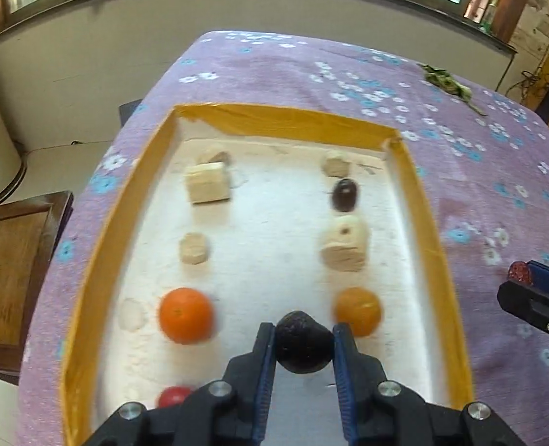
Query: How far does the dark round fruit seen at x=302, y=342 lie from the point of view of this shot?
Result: 10.7 centimetres
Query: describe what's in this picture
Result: A black gripper holds a dark round object over a yellow-rimmed white tray with fruit-like items and pale chunks, on a purple floral tablecloth.
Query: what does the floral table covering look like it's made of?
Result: It looks like a thin fabric or plastic cloth.
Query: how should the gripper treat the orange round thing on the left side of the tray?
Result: Grip gently around its sides, don't squeeze.
